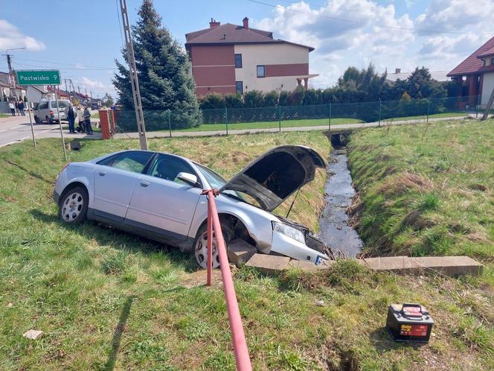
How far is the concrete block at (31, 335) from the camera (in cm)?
275.3
